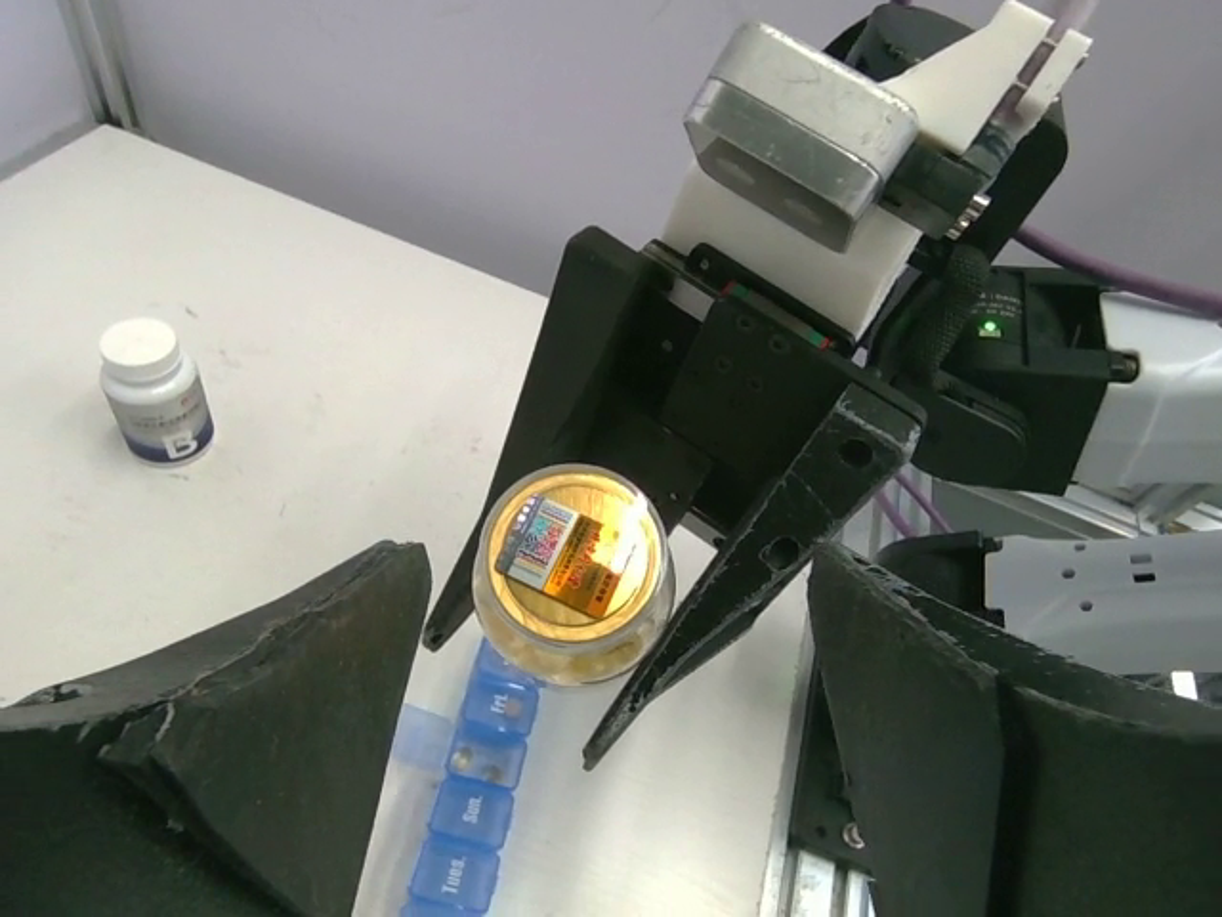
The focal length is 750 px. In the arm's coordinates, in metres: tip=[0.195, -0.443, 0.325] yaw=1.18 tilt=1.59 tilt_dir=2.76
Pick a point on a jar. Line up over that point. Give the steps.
Jar: pixel (575, 572)
Spot straight below the gripper: (597, 593)
Offset right in the image ~ -0.005 m
Offset up in the image ~ 0.004 m
Image right, in the arm's axes = (cos(yaw), sin(yaw)) = (cos(1.18), sin(1.18)) = (0.381, 0.925)
Image up, in the arm's axes = (-sin(yaw), cos(yaw)) = (-0.925, 0.381)
Move = offset right * image right + offset up * image up = -0.005 * (0.381, 0.925) + 0.004 * (-0.925, 0.381) = (-0.006, -0.003) m
New position = tip + move = (0.195, -0.443) + (-0.006, -0.003) = (0.189, -0.446) m
Distance to move = sqrt((-0.006)**2 + (-0.003)**2) = 0.007 m
Lined up before the move (within 0.02 m)? 0.007 < 0.02, so yes
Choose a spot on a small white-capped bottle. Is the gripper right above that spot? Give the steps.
Small white-capped bottle: pixel (149, 381)
Spot straight below the gripper: (597, 593)
Offset right in the image ~ -0.222 m
Offset up in the image ~ 0.223 m
Image right, in the arm's axes = (cos(yaw), sin(yaw)) = (cos(1.18), sin(1.18)) = (0.381, 0.925)
Image up, in the arm's axes = (-sin(yaw), cos(yaw)) = (-0.925, 0.381)
Move = offset right * image right + offset up * image up = -0.222 * (0.381, 0.925) + 0.223 * (-0.925, 0.381) = (-0.291, -0.120) m
New position = tip + move = (0.195, -0.443) + (-0.291, -0.120) = (-0.096, -0.563) m
Distance to move = sqrt((-0.291)**2 + (-0.120)**2) = 0.315 m
Lined up (within 0.02 m)? 0.315 >= 0.02, so no
